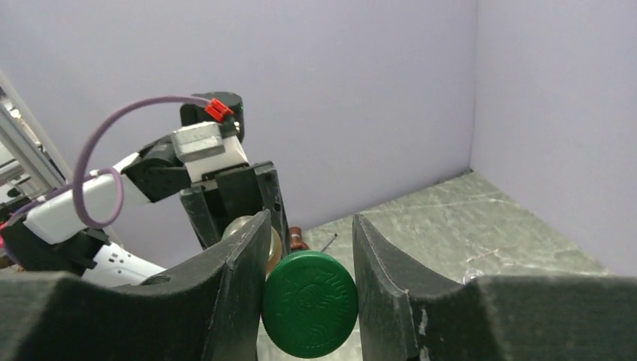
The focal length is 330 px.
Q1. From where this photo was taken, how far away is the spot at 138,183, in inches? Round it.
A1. 16 inches

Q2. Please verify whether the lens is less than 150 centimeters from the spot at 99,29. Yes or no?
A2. yes

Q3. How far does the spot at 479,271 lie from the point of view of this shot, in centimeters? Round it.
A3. 69 centimeters

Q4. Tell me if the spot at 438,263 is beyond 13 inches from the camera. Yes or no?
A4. yes

